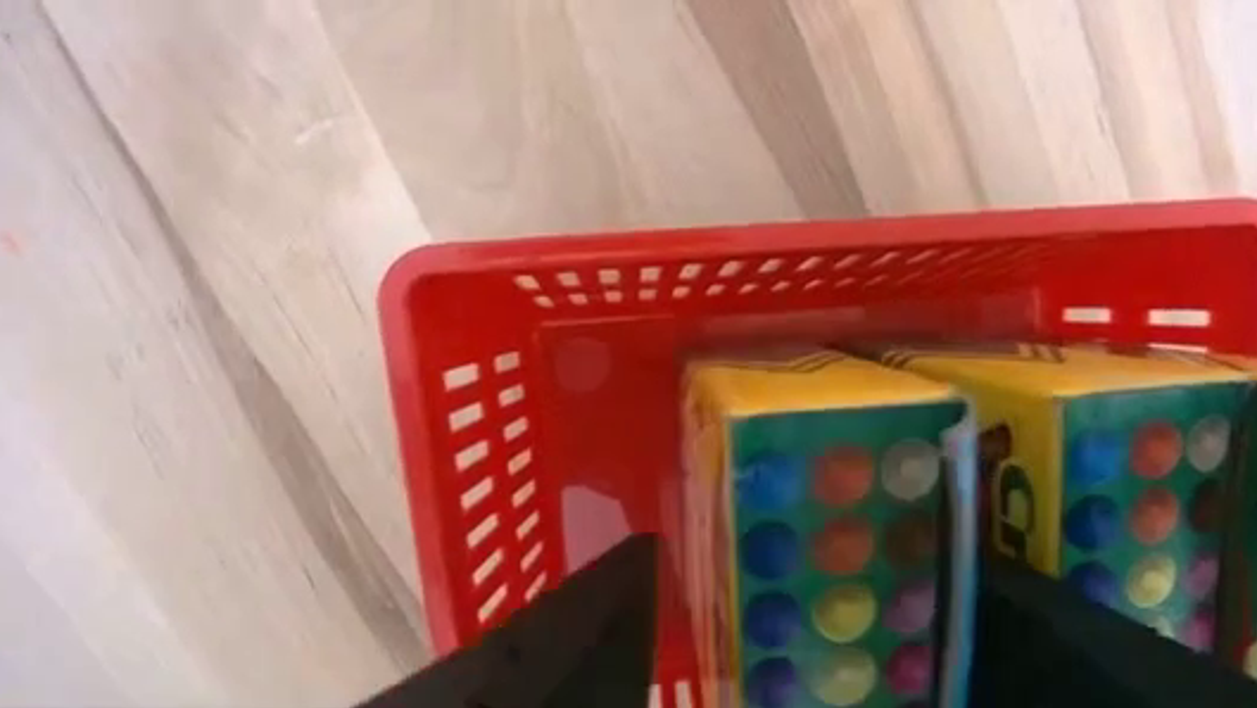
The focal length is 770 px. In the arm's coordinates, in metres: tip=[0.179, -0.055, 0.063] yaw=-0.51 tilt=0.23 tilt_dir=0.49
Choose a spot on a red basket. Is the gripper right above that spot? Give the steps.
Red basket: pixel (545, 324)
Going straight down, the gripper lands at: (816, 564)
Error right in the picture ≈ -0.044 m
Error up in the picture ≈ 0.032 m
Picture right, in the arm's axes = (cos(yaw), sin(yaw)) = (cos(-0.51), sin(-0.51)) = (0.873, -0.488)
Picture up, in the arm's axes = (-sin(yaw), cos(yaw)) = (0.488, 0.873)
Move = error right × picture right + error up × picture up = -0.044 × (0.873, -0.488) + 0.032 × (0.488, 0.873) = (-0.023, 0.049) m
New position = tip + move = (0.179, -0.055) + (-0.023, 0.049) = (0.156, -0.006) m
Length of the move = √((-0.023)² + 0.049²) = 0.054 m
Lined up (within 0.02 m)? 0.054 ≥ 0.02, so no
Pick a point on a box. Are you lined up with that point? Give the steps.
Box: pixel (830, 440)
Going straight down, the gripper lands at: (816, 564)
Error right in the picture ≈ -0.005 m
Error up in the picture ≈ 0.023 m
Picture right, in the arm's axes = (cos(yaw), sin(yaw)) = (cos(-0.51), sin(-0.51)) = (0.873, -0.488)
Picture up, in the arm's axes = (-sin(yaw), cos(yaw)) = (0.488, 0.873)
Move = error right × picture right + error up × picture up = -0.005 × (0.873, -0.488) + 0.023 × (0.488, 0.873) = (0.007, 0.023) m
New position = tip + move = (0.179, -0.055) + (0.007, 0.023) = (0.186, -0.032) m
Length of the move = √(0.007² + 0.023²) = 0.024 m
Lined up (within 0.02 m)? 0.024 ≥ 0.02, so no
